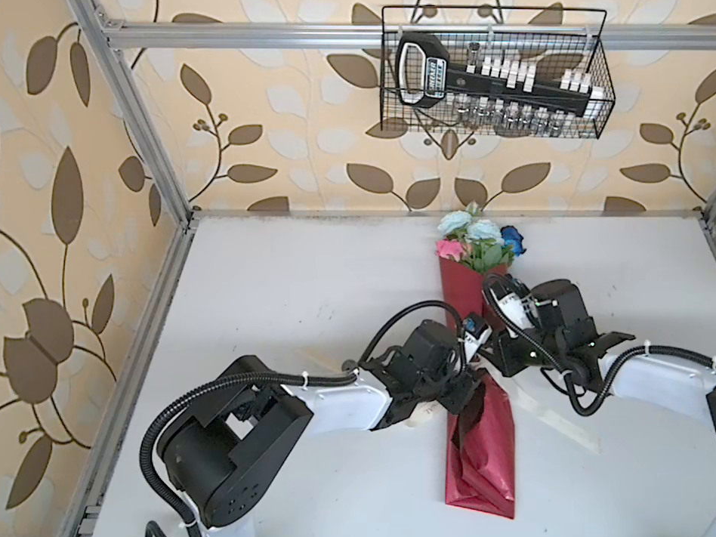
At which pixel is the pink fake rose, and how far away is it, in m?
(449, 249), 1.092 m
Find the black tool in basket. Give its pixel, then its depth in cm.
(426, 78), 87.9 cm
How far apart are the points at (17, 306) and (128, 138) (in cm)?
42.6
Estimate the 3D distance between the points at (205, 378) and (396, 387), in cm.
44.4
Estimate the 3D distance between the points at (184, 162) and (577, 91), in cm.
80.4
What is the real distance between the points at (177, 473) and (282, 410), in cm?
10.9
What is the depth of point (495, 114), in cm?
91.2
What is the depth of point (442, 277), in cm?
108.7
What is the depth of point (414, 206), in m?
1.27
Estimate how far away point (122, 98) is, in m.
1.01
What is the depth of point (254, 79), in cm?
101.9
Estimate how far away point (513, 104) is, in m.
0.88
